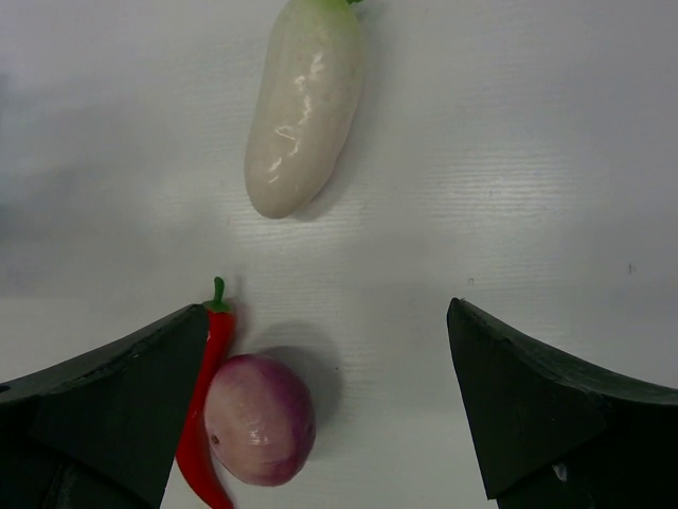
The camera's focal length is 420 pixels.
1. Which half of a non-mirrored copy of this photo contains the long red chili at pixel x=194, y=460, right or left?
left
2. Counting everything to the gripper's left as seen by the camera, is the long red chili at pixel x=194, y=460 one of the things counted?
yes
